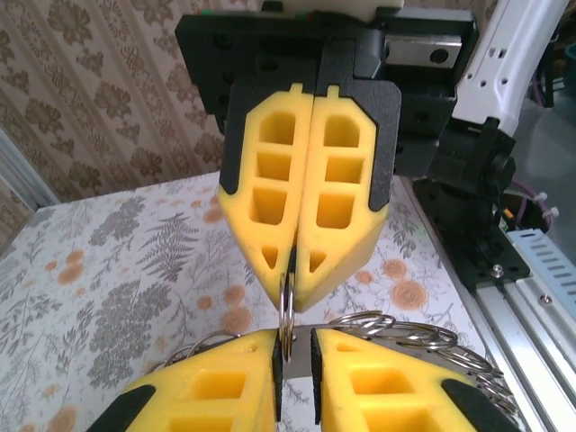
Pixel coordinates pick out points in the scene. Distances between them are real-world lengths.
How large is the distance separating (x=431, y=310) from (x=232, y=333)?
22.3 cm

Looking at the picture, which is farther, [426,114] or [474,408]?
[426,114]

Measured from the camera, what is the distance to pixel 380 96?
0.106 metres

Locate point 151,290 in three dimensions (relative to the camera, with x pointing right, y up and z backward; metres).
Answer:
(-0.192, -0.101, -0.481)

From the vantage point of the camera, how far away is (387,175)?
0.102 m

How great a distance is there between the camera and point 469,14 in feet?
0.387

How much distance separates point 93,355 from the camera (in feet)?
1.374

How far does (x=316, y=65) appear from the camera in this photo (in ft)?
0.379

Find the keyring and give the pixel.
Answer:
(396, 331)

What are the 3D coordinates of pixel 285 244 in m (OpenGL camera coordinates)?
(-0.002, -0.008, -0.100)

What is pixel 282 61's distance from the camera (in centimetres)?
11.7

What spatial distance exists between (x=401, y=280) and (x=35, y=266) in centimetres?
57.5

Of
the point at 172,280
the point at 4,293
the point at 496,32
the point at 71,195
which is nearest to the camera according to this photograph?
the point at 496,32

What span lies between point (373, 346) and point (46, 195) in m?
0.875

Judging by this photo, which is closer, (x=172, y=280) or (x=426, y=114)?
(x=426, y=114)

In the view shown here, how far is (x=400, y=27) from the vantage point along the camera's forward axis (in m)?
0.121

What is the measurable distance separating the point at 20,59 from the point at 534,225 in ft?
2.718

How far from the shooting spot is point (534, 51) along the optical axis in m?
0.329
